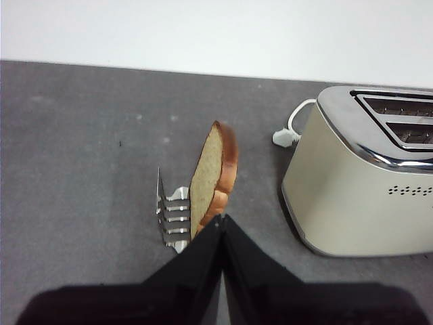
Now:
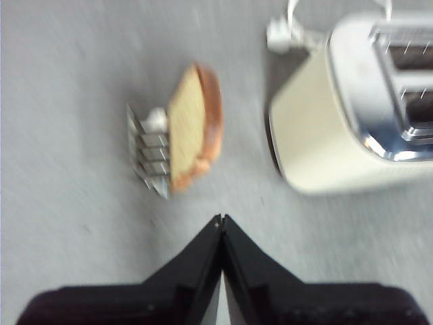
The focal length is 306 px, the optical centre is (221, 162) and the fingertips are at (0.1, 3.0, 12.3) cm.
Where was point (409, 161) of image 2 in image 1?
[415, 168]
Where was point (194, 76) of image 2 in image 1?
[214, 129]
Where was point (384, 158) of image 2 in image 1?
[390, 167]
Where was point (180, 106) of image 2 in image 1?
[202, 161]
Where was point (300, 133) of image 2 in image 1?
[310, 181]
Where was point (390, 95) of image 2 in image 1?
[378, 125]
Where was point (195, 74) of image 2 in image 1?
[215, 128]
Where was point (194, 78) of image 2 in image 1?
[214, 130]
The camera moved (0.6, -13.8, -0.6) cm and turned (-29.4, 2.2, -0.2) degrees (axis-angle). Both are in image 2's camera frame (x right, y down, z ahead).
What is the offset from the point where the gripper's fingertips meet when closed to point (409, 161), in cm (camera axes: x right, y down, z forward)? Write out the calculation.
Match in image 1: (415, 168)
Lens distortion: small
With the camera's turn undone = (415, 168) rotated by (29.4, -2.2, 0.2) degrees = (423, 0)
Disparity in y = 0 - 161 = -161 px
Pixels from centre = 0 - 162 = -162 px
Depth = (focal length * move down - pixels from centre * move ahead) / disparity = (306 * (-13.8) - (-162) * (-0.6)) / (-161) = (-4222.8 - 97.2) / (-161) = -4320 / (-161) = 26.8 cm
Right of the camera ≈ 16.3 cm
Down from the camera ≈ -0.1 cm
From the fingertips = (right, down, depth) - fingertips = (16.3, -0.1, 26.8) - (0.1, 3.0, 12.3) = (16.2, -3.1, 14.5) cm
Is that point where the fingertips would close? no
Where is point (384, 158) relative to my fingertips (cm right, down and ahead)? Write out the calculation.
Match in image 1: (390, 167)
Lens distortion: small
With the camera's turn undone = (390, 167) rotated by (29.4, -2.2, 0.2) degrees = (397, -1)
Disparity in y = -1 - 158 = -159 px
Pixels from centre = -1 - 162 = -163 px
Depth = (focal length * move down - pixels from centre * move ahead) / disparity = (306 * (-13.8) - (-163) * (-0.6)) / (-159) = (-4222.8 - 97.8) / (-159) = -4320.6 / (-159) = 27.2 cm
Right of the camera = (x - centre x) * depth / focal length = (384 - 221) * 27.2 / 306 = 14.5 cm
Down from the camera = (y - centre y) * depth / focal length = (158 - 162) * 27.2 / 306 = -0.4 cm
From the fingertips = (right, down, depth) - fingertips = (14.5, -0.4, 27.2) - (0.1, 3.0, 12.3) = (14.4, -3.4, 14.9) cm
Is that point where the fingertips would close? no
